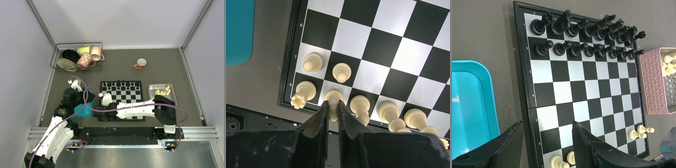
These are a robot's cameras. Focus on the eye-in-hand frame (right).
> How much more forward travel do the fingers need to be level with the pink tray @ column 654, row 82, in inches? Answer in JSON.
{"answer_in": 9.6}
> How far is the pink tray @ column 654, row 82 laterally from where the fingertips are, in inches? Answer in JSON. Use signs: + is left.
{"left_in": -10.9}
